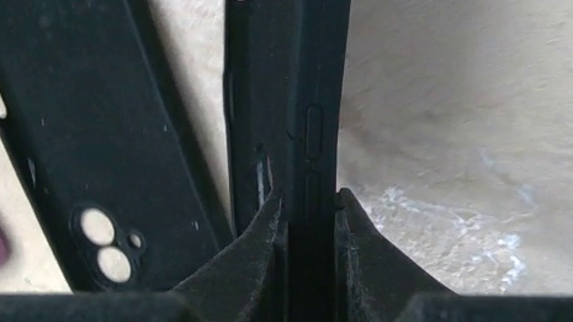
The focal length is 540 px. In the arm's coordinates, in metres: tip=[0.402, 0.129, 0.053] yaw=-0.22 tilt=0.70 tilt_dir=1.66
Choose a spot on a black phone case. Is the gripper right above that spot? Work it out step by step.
Black phone case: pixel (296, 22)
Where the gripper would land: (343, 159)
Offset right in the picture ≈ 0.006 m (as if seen from straight overhead; perspective puts the point's pixel left of the landing spot)
Offset up in the picture ≈ 0.048 m
Picture right, in the arm's axes = (cos(yaw), sin(yaw)) = (cos(-0.22), sin(-0.22)) = (0.976, -0.218)
Picture up, in the arm's axes = (-sin(yaw), cos(yaw)) = (0.218, 0.976)
Move = offset right · picture right + offset up · picture up = 0.006 · (0.976, -0.218) + 0.048 · (0.218, 0.976) = (0.016, 0.046) m
Target = tip + move = (0.402, 0.129) + (0.016, 0.046) = (0.418, 0.175) m
Distance to move = √(0.016² + 0.046²) = 0.049 m
Lined up (within 0.02 m)? 0.049 ≥ 0.02, so no
